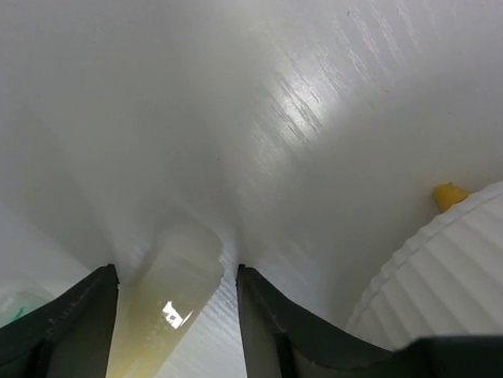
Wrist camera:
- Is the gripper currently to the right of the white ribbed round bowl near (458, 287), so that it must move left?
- no
